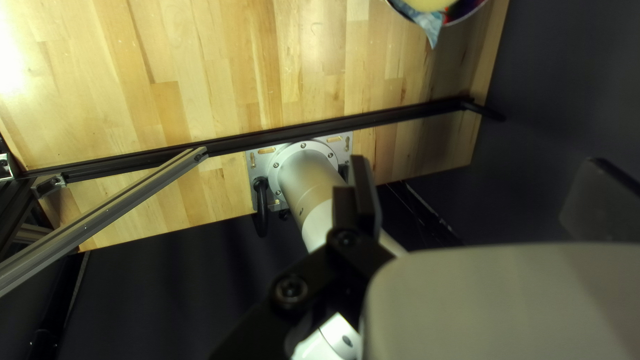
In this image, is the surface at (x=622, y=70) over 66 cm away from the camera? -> no
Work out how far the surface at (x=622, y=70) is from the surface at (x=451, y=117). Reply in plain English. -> Roughly 25.4 cm.
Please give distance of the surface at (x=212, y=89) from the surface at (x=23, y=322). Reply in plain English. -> They're about 59.8 cm apart.
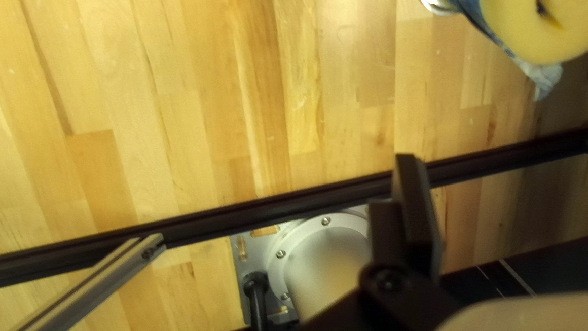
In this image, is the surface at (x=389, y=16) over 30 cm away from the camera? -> yes
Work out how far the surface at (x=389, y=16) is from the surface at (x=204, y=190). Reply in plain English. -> Roughly 22.4 cm.
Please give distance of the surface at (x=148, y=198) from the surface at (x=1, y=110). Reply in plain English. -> They're about 12.9 cm apart.
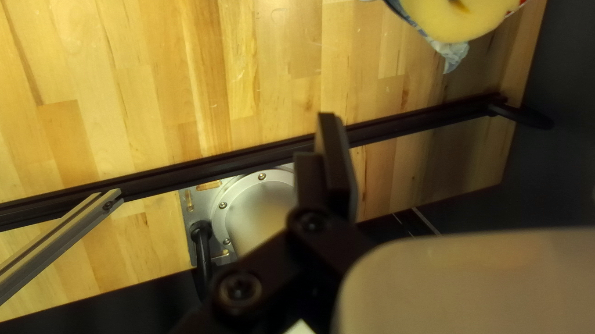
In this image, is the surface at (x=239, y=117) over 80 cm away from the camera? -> no
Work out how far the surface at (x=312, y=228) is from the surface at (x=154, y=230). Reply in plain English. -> Roughly 46.3 cm.
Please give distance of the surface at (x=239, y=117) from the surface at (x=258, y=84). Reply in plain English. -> They're about 4.2 cm apart.
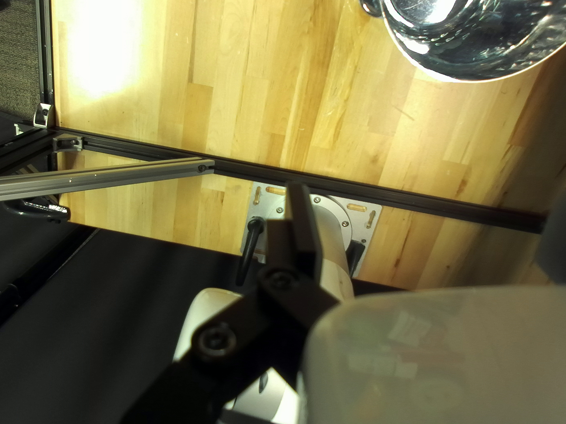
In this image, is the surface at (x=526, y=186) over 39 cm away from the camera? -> yes
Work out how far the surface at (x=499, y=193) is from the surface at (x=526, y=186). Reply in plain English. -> Roughly 3.3 cm.
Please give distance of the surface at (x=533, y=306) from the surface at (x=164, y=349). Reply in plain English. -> They're about 73.6 cm apart.
